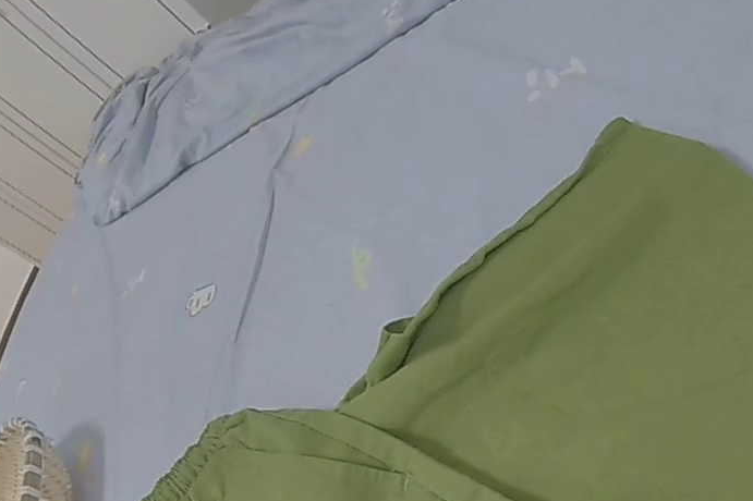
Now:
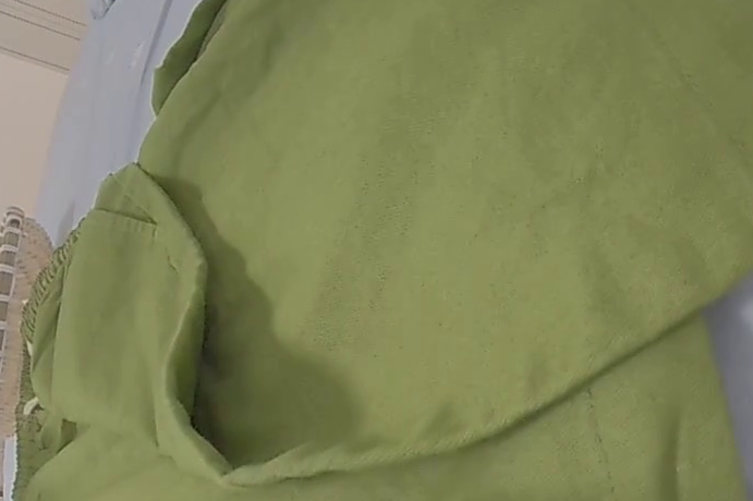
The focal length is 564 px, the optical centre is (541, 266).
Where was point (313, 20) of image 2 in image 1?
[556, 369]
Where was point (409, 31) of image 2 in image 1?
[667, 400]
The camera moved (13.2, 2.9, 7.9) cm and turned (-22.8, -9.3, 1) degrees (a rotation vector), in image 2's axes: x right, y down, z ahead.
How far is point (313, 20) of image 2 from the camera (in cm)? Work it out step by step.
In image 1: (556, 369)
Lens distortion: too large to triangulate
Estimated depth ≈ 18.2 cm
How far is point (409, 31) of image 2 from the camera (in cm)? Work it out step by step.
In image 1: (667, 400)
Lens distortion: too large to triangulate
Estimated depth ≈ 15.2 cm
